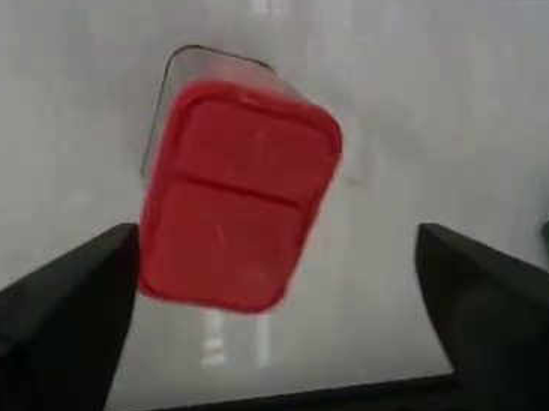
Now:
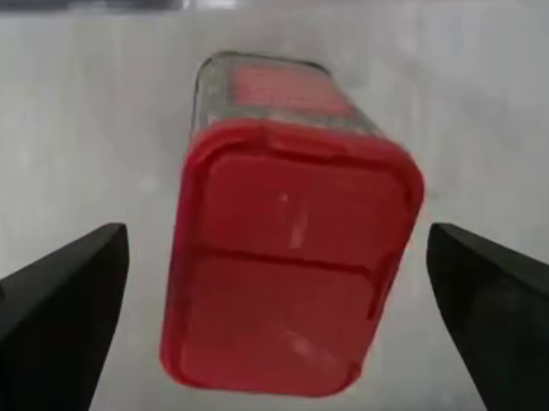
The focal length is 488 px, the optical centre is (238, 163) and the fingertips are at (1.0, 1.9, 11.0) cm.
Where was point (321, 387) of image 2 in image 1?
[254, 301]
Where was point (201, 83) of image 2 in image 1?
[173, 66]
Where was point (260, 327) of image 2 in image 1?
[215, 244]
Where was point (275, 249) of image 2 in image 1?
[232, 179]
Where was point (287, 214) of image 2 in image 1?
[243, 152]
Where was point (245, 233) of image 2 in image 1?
[211, 164]
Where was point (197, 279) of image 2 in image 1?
[169, 200]
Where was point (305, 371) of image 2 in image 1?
[242, 285]
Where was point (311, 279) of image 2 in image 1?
[256, 205]
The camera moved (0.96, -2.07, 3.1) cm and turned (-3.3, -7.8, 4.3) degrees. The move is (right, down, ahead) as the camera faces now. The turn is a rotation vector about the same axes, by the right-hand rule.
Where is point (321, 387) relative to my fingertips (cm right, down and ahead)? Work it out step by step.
Match in image 1: (254, 301)
Lens distortion: small
With the camera's turn undone = (254, 301) rotated by (3.3, 7.8, -4.3) degrees = (330, 269)
Parallax in y = 269 − 387 = -118 px
Pixels from centre = 269 − 163 = 106 px
Depth = (focal length × move down − pixels from centre × move ahead) / parallax = (488 × (-2.07) − 106 × 3.1) / (-118) = (-1010.16 − 328.6) / (-118) = -1338.76 / (-118) = 11.3 cm
Right of the camera = (x − centre x) × depth / focal length = (321 − 238) × 11.3 / 488 = 1.9 cm
Down from the camera = (y − centre y) × depth / focal length = (387 − 163) × 11.3 / 488 = 5.2 cm
Offset = (right, down, depth) − fingertips = (1.9, 5.2, 11.3) − (1.0, 1.9, 11.0) = (0.9, 3.3, 0.3) cm
Between the fingers? no
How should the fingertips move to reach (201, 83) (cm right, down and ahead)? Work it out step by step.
Match in image 1: (173, 66)
Lens distortion: small
With the camera's turn undone = (173, 66) rotated by (3.3, 7.8, -4.3) degrees = (231, 40)
Parallax in y = 40 − 83 = -43 px
Pixels from centre = 40 − 163 = -123 px
Depth = (focal length × move down − pixels from centre × move ahead) / parallax = (488 × (-2.07) − (-123) × 3.1) / (-43) = (-1010.16 − (-381.3)) / (-43) = -628.86 / (-43) = 14.6 cm
Right of the camera = (x − centre x) × depth / focal length = (201 − 238) × 14.6 / 488 = -1.1 cm
Down from the camera = (y − centre y) × depth / focal length = (83 − 163) × 14.6 / 488 = -2.4 cm
Offset = (right, down, depth) − fingertips = (-1.1, -2.4, 14.6) − (1.0, 1.9, 11.0) = (-2.1, -4.3, 3.6) cm
Between the fingers? no
